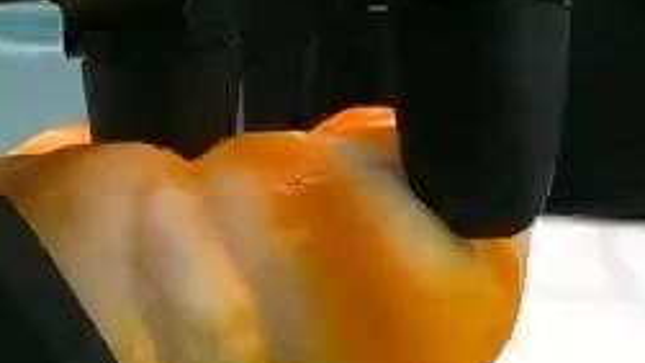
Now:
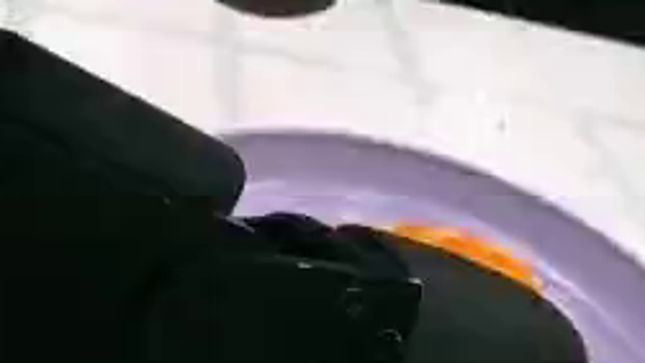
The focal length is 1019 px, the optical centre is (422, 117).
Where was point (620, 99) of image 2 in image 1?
out of view
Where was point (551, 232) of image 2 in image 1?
out of view
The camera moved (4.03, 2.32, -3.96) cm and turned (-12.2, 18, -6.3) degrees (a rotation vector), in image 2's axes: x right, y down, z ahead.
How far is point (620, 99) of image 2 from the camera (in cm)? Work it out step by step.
In image 1: out of view, so can't triangulate
Depth ~ 56.7 cm
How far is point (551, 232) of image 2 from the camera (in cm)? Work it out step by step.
In image 1: out of view, so can't triangulate
Depth ~ 35.9 cm
